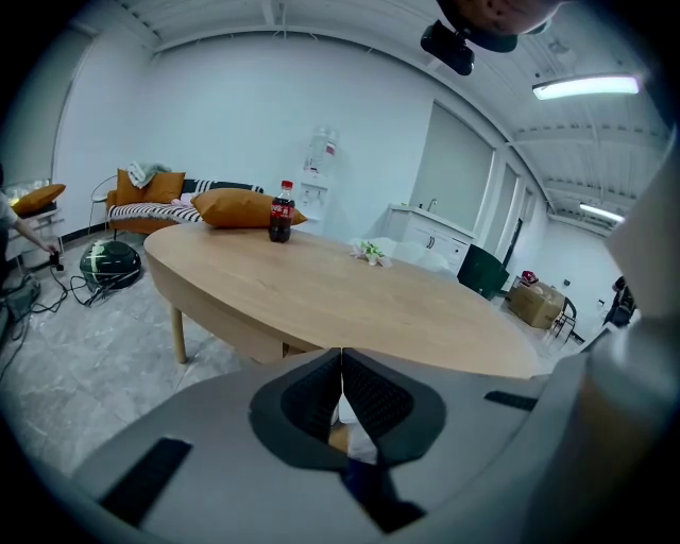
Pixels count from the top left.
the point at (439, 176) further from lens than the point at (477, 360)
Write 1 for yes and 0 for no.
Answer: 1
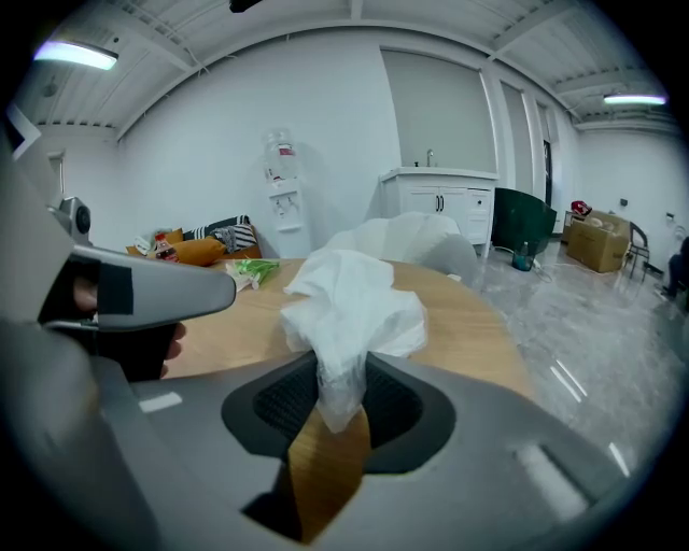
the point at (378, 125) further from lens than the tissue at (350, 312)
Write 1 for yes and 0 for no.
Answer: 1
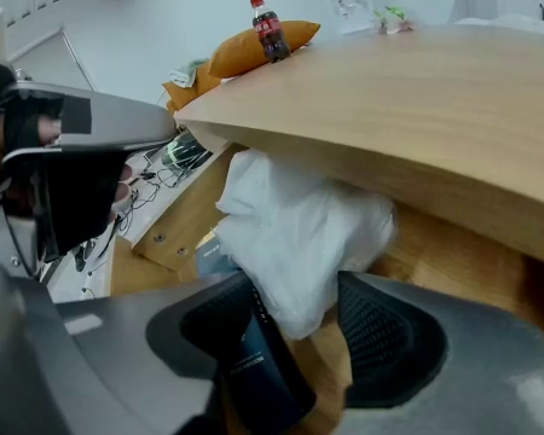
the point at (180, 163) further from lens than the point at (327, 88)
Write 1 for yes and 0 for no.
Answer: 1
